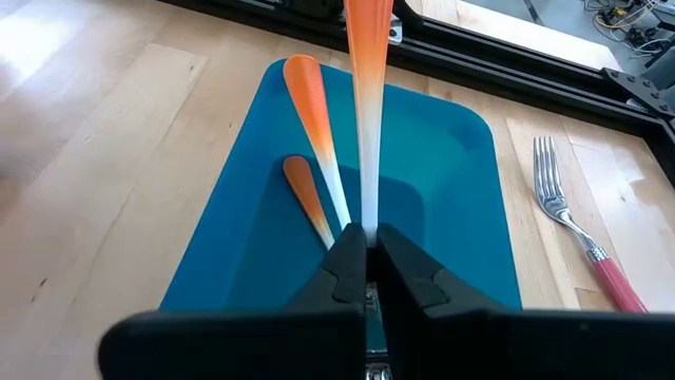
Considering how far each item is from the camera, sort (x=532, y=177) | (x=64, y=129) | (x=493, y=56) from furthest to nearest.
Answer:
(x=493, y=56) > (x=532, y=177) > (x=64, y=129)

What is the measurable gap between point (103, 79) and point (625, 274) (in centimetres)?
39.2

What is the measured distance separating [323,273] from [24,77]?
26.6 centimetres

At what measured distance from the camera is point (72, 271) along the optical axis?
163 millimetres

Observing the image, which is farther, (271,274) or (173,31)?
(173,31)

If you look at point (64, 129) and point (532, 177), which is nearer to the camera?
point (64, 129)

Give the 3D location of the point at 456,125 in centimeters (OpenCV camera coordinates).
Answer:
(7.0, -3.8, 19.7)

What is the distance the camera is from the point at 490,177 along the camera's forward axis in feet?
0.557

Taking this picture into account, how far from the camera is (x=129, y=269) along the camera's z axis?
0.557 feet

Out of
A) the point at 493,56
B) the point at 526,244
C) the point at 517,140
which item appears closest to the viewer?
the point at 526,244

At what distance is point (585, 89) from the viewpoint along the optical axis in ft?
1.162

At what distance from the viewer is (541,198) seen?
26.4cm

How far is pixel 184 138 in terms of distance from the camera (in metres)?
0.224

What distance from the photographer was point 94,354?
0.146 meters

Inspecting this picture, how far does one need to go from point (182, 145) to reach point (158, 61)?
0.088 metres

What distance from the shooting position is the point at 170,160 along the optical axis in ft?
0.694

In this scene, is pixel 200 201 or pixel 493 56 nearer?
pixel 200 201

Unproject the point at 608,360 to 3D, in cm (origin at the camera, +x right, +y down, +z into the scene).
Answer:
(2.9, 1.8, 3.5)

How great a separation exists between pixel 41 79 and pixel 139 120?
0.071 meters

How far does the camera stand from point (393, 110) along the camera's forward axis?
205 mm

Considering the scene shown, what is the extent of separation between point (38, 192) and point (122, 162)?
0.043 metres

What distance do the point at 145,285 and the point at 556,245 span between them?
26.2 centimetres

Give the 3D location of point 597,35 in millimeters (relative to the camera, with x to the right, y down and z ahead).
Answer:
(2178, -1287, 2803)
